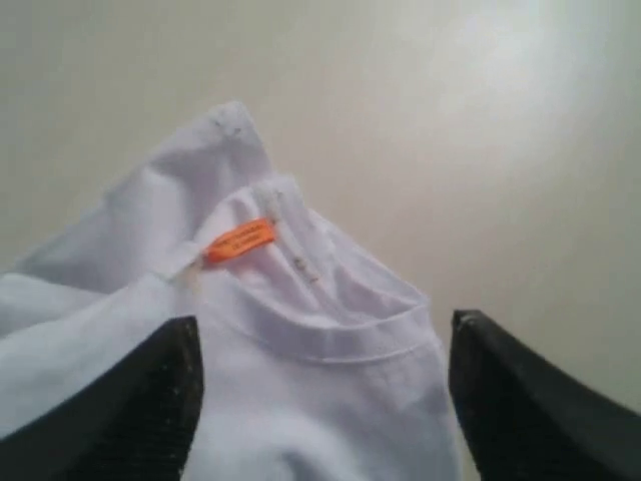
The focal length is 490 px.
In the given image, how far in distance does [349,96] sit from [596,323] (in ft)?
0.751

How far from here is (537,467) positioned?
0.253ft

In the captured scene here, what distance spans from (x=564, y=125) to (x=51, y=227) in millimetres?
370

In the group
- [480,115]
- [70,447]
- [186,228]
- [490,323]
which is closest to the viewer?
[70,447]

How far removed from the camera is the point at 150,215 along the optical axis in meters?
0.264

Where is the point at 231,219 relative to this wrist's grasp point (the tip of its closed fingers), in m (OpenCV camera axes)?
(-0.051, -0.031, 0.161)

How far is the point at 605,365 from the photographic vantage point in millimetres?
322

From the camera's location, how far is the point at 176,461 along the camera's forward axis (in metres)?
0.102

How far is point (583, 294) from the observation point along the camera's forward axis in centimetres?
33.8

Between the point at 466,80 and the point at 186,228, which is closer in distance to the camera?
the point at 186,228

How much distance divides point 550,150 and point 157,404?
0.365 meters

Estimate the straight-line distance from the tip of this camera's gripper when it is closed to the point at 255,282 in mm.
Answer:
158

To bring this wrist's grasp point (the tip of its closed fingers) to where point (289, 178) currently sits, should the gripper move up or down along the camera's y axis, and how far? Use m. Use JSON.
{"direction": "up", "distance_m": 0.057}

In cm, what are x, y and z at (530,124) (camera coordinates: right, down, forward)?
(16.4, -7.3, 38.6)

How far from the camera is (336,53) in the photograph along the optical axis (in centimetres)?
37.1

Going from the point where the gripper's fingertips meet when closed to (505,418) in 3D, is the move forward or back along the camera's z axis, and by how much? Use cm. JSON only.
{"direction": "back", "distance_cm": 3.0}

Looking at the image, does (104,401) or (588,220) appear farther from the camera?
(588,220)

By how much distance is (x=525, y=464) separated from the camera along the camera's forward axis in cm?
8.2

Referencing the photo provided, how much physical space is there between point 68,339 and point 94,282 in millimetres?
34

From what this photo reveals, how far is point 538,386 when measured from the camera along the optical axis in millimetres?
82

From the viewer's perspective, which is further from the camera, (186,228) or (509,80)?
(509,80)

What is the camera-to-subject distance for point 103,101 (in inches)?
12.40

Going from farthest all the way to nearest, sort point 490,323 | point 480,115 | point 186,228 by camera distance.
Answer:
1. point 480,115
2. point 186,228
3. point 490,323

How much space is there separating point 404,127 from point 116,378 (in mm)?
304

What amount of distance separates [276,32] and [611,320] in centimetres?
30.9

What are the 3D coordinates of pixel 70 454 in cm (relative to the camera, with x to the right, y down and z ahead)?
(-3.2, 3.1, 6.5)

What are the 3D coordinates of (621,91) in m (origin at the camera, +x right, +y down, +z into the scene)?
(0.257, -0.107, 0.422)
